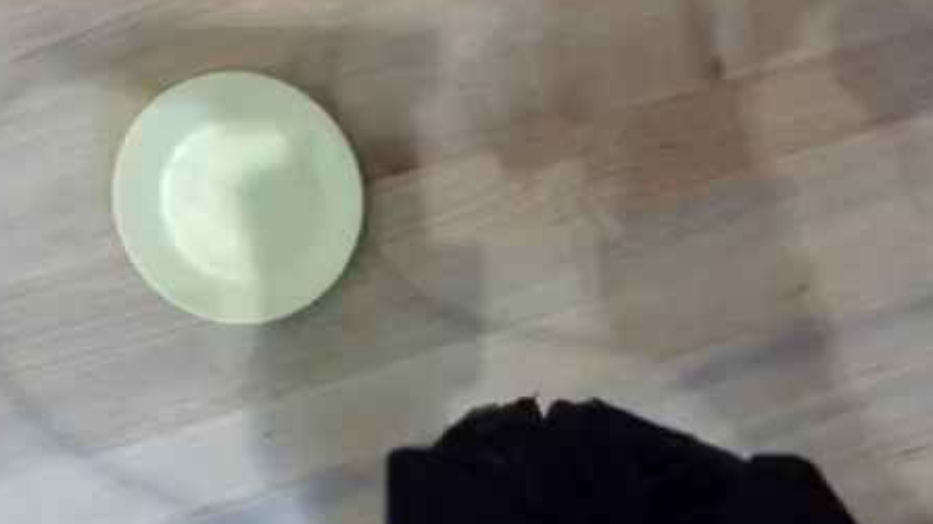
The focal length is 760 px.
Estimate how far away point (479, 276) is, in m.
0.392
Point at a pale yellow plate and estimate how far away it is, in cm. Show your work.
Position in the image: (238, 178)
Edges: (237, 72), (237, 322)
Apparent size = 322 − 72 = 250 px
True size ≈ 11.5 cm
Depth = focal length × true size ÷ apparent size = 760 × 11.5 ÷ 250 = 35.0 cm
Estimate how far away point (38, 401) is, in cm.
37.2
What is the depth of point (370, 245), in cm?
37.9
